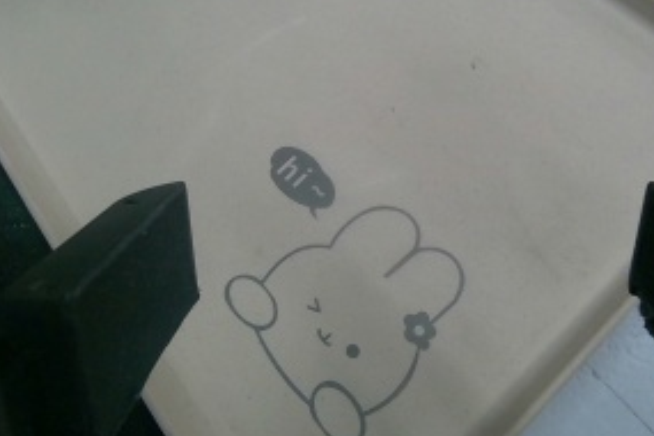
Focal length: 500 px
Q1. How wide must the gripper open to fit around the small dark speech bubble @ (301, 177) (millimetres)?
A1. 17 millimetres

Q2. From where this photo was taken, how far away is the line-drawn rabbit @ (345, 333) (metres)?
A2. 0.170 metres

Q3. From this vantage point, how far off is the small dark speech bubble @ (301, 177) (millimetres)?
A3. 197 millimetres

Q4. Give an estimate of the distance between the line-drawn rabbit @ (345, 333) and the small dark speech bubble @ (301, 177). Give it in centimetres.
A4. 6.2 centimetres

